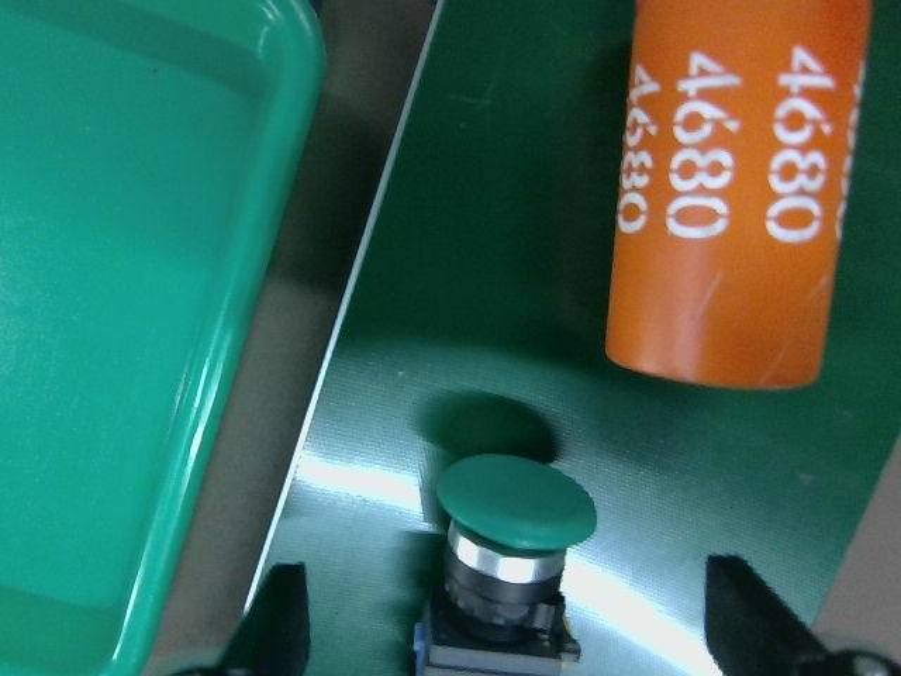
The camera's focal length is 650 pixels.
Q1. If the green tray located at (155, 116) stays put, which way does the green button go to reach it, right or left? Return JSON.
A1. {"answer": "left"}

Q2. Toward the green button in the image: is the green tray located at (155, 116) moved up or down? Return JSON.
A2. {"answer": "down"}

